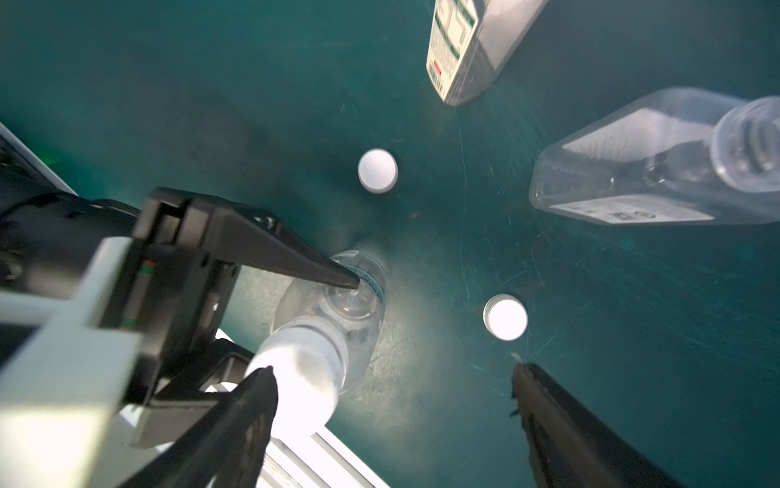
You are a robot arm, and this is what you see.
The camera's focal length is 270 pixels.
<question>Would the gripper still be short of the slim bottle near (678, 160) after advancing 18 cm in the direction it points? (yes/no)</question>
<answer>No</answer>
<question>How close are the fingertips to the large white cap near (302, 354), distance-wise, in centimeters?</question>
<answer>About 3.6 cm</answer>
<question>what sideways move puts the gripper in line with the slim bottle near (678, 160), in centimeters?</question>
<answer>Right 15.6 cm</answer>
